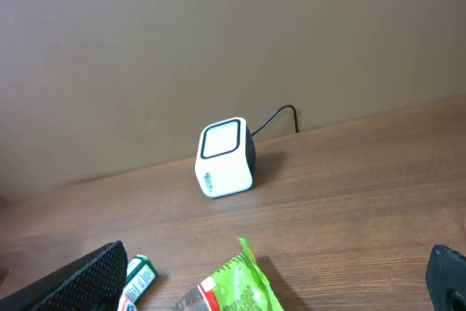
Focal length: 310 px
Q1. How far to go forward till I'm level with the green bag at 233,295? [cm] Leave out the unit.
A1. 12.9

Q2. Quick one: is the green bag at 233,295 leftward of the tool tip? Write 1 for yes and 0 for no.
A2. 1

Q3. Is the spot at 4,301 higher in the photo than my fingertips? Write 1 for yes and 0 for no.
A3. 0

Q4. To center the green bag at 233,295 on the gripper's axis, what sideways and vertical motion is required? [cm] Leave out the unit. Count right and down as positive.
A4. -4.0, 17.2

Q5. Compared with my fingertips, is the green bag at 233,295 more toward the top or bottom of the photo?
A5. bottom

